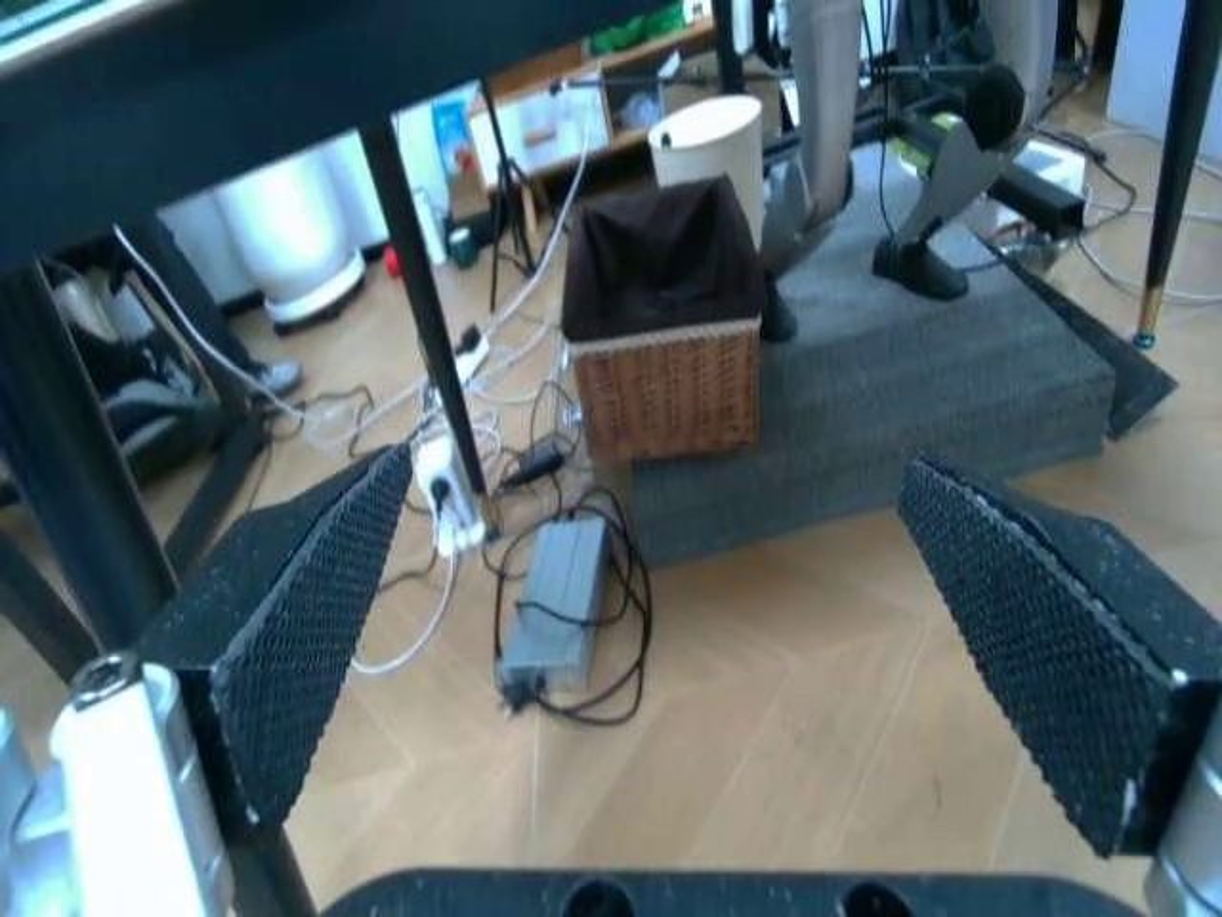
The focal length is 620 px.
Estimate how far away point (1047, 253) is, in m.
1.335
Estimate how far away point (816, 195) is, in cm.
103.0
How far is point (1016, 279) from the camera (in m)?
1.219
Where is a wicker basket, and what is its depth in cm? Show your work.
Position in the image: (659, 344)
Opposite edges: (580, 403), (759, 383)
Span in the image = sqrt((759 - 580)^2 + (403 - 383)^2) = 180 px
True span: about 30.3 cm
Distance = focal length * true span / span in the image = 620 * 30.3 / 180 = 104.4 cm
